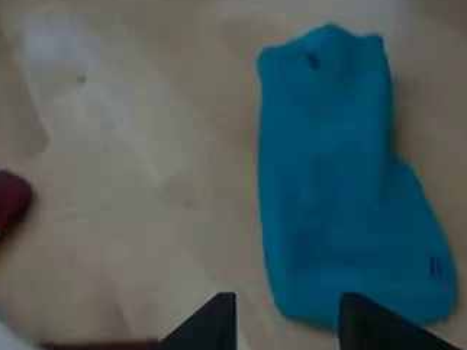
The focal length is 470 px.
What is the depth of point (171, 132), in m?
0.277
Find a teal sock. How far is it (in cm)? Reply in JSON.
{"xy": [347, 250], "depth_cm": 19.1}
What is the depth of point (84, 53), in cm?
35.5
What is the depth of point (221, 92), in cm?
28.1
